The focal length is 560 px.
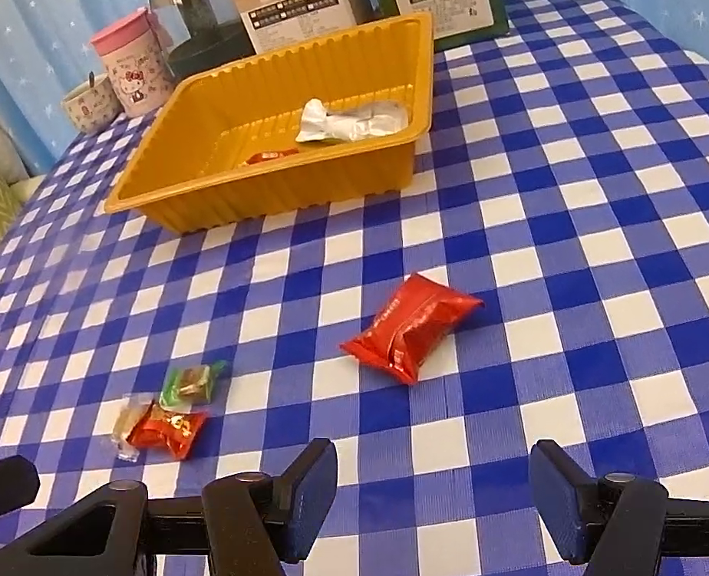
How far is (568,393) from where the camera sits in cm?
26.0

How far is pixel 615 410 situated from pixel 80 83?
130.4 cm

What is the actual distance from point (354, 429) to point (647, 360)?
153 millimetres

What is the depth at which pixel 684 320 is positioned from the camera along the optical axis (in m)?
0.261

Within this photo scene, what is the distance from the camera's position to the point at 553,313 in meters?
0.297

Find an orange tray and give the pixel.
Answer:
(189, 182)

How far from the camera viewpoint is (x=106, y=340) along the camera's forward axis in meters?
0.421

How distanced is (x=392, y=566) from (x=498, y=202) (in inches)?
9.63

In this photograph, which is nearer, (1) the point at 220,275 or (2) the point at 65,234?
(1) the point at 220,275

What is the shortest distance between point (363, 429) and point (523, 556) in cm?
10.7

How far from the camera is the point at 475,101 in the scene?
472 millimetres

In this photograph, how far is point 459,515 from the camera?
0.781ft

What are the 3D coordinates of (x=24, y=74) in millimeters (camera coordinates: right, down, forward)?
(-833, -526, 1182)

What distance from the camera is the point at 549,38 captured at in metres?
0.516

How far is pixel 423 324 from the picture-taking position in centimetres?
29.2

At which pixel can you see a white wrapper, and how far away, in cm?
(351, 120), 46.4 cm

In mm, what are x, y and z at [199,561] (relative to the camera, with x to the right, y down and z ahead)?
(-83, 137, 262)

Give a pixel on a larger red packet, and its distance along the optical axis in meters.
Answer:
[411,333], 0.291 meters

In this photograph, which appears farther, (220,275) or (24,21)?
(24,21)

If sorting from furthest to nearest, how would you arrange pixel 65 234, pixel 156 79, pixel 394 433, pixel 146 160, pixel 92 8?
pixel 92 8, pixel 156 79, pixel 65 234, pixel 146 160, pixel 394 433
